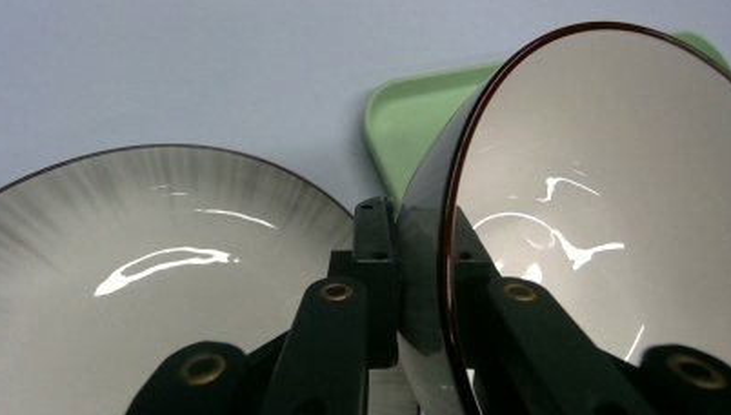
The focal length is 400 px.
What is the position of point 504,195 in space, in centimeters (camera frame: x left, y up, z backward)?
(-5.7, 0.5, -16.3)

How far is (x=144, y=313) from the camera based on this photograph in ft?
0.53

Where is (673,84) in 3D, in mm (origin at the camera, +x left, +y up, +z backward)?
(-100, 40, -127)

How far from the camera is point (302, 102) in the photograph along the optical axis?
22.6 centimetres

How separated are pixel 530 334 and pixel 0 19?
260mm

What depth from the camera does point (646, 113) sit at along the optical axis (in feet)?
0.46

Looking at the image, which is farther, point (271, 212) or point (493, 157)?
point (271, 212)

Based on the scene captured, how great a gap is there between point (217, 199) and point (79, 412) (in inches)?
3.69

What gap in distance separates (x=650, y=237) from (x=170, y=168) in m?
0.20

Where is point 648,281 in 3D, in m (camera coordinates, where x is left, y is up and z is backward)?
(-0.117, -0.031, -0.162)

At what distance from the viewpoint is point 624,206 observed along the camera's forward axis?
16.3 cm

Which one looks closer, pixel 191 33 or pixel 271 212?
pixel 271 212

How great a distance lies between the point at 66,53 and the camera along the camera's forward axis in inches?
7.56

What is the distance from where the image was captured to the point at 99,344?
15.2 centimetres

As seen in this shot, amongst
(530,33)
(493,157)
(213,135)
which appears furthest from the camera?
(530,33)

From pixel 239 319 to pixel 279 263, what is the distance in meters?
0.03

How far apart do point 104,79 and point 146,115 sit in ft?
0.09

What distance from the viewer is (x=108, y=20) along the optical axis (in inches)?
8.08

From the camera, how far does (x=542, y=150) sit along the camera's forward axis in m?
0.15

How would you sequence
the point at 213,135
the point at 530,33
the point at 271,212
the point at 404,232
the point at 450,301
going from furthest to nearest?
the point at 530,33 > the point at 213,135 > the point at 271,212 > the point at 404,232 > the point at 450,301

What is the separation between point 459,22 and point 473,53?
0.03 meters

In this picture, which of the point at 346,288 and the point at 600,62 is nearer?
the point at 346,288

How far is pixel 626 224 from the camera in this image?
16.4cm
